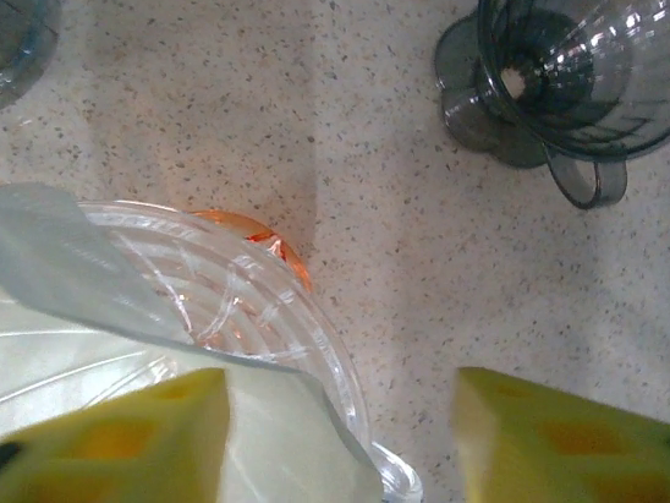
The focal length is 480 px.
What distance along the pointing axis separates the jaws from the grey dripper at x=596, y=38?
18 centimeters.
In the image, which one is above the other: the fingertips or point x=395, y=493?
In the image, the fingertips are above point x=395, y=493.
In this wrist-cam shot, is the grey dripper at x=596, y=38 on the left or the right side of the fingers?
Going by the photo, right.
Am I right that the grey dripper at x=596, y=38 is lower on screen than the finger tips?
No.
